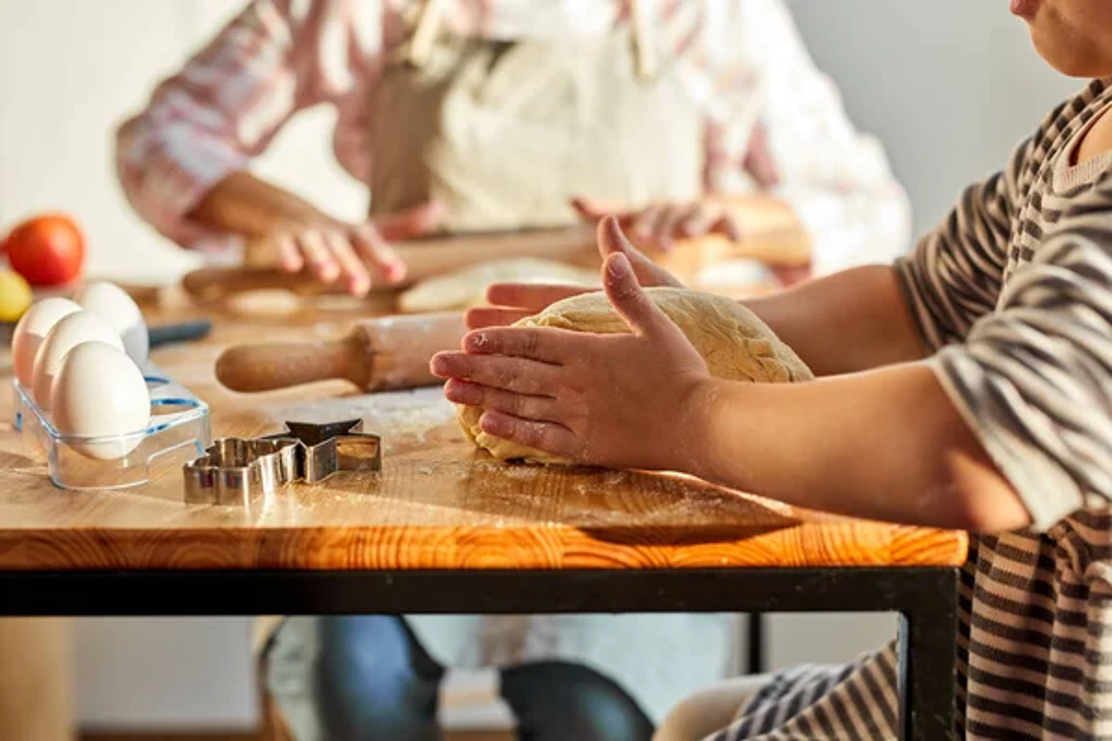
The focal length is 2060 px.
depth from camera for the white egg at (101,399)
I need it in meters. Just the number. 0.985
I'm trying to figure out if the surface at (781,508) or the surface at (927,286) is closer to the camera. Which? surface at (781,508)
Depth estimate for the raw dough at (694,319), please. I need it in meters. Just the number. 1.051
